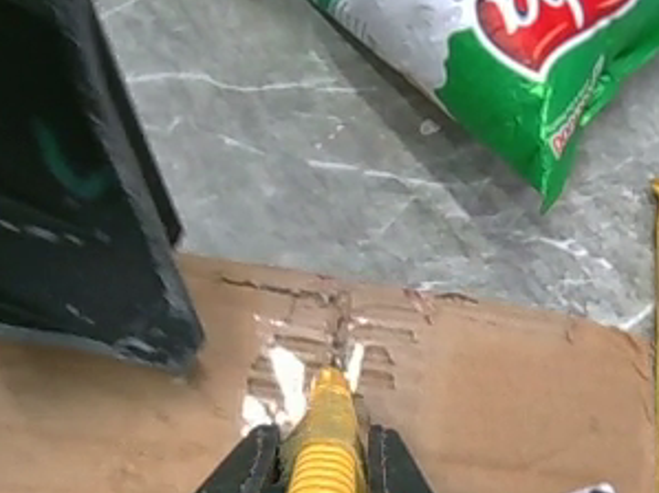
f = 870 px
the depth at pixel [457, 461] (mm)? From the viewpoint of this photo, pixel [457, 461] is 217 millimetres away.
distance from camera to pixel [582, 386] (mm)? The estimated depth of pixel [582, 386] from the camera is 230 millimetres.
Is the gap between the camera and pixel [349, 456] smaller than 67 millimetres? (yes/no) No.
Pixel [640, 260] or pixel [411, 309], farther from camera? Comparing how far pixel [640, 260] and pixel [411, 309] are from the camera, the farther is pixel [640, 260].
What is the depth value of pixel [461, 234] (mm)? Pixel [461, 234] lies at roughly 450 millimetres from the camera.
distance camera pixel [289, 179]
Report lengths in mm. Seen from the camera, pixel [289, 179] lies at a depth of 443 millimetres.
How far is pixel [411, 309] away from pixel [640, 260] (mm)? From pixel [411, 309] to pixel [640, 260] it is 277 millimetres.
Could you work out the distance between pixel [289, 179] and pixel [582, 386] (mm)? As the crow flies, pixel [289, 179] to pixel [582, 386] is 242 millimetres.
